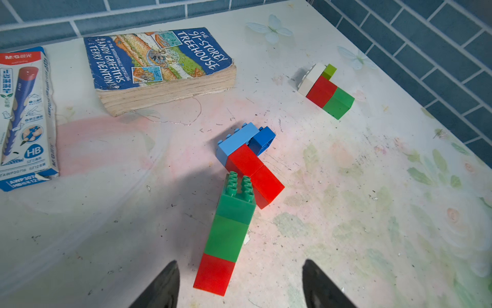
1. Image-space vertical direction needed to move the book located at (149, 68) onto the green brick located at (228, 232): up or down?
down
2. in the image, relative to the book, is the green brick located at (228, 232) left or right?
right
3. how far and which way, in camera directions (left/right, up/down, forward/back), is the green brick located at (228, 232) from the light-blue brick located at (234, 140)? Give it in inches.
left 0.1 inches / down 3.2 inches / back 3.6 inches
4. If the gripper picked up the book, would it bring it closer to the camera or farther from the camera to place it at the green brick located at (228, 232)?
closer
